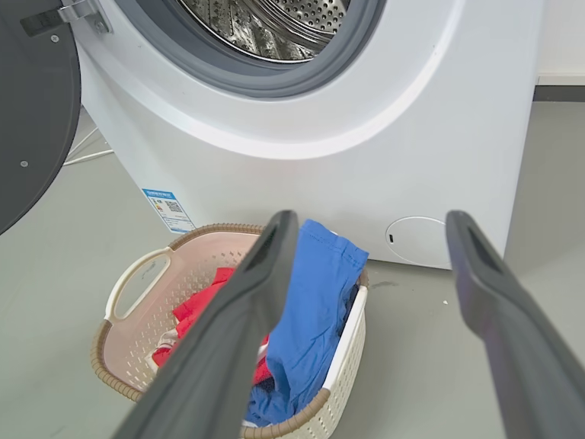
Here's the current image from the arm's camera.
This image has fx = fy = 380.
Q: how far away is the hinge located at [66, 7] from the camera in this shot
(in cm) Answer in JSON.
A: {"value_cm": 46.8}
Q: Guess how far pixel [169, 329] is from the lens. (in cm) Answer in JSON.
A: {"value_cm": 57.5}
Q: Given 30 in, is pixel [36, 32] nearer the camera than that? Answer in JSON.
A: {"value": true}
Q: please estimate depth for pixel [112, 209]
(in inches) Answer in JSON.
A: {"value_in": 38.5}
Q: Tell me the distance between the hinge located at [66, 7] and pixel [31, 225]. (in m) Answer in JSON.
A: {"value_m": 0.708}
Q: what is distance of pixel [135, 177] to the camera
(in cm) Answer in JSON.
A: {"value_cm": 69.8}
